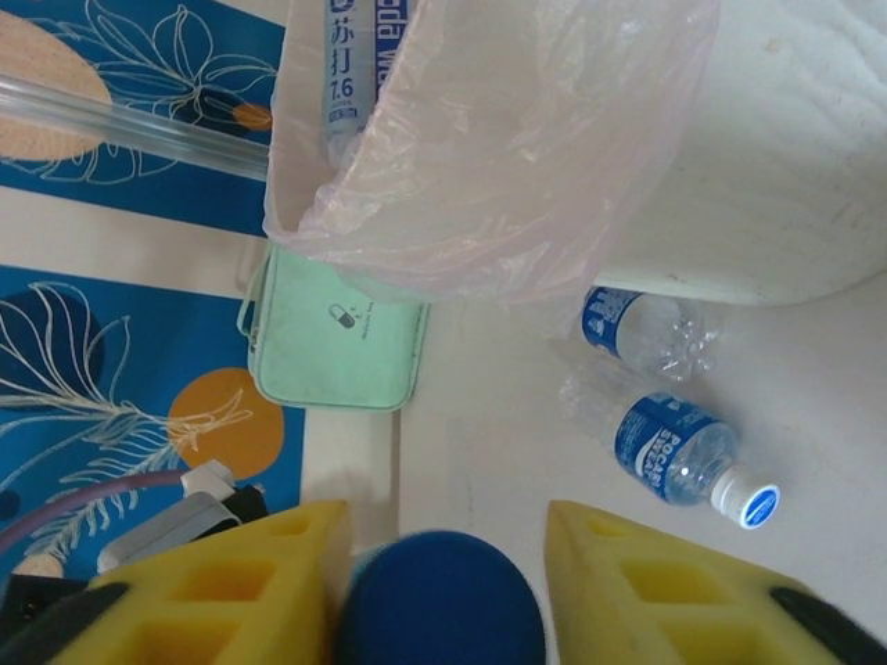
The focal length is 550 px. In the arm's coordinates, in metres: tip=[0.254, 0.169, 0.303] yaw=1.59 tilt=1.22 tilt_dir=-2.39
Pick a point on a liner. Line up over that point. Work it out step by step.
Liner: at (499, 153)
Going straight down, the gripper lands: right of the picture
Error right in the picture ≈ -0.018 m
Error up in the picture ≈ 0.095 m
Picture right, in the arm's axes = (cos(yaw), sin(yaw)) = (cos(1.59), sin(1.59)) = (-0.019, 1.000)
Picture up, in the arm's axes = (-sin(yaw), cos(yaw)) = (-1.000, -0.019)
Move = error right × picture right + error up × picture up = -0.018 × (-0.019, 1.000) + 0.095 × (-1.000, -0.019) = (-0.095, -0.020) m
Goal = tip + move = (0.254, 0.169) + (-0.095, -0.020) = (0.159, 0.149) m
Distance to move = √((-0.095)² + (-0.020)²) = 0.097 m
Lined up before moving (within 0.02 m)? 0.097 ≥ 0.02, so no
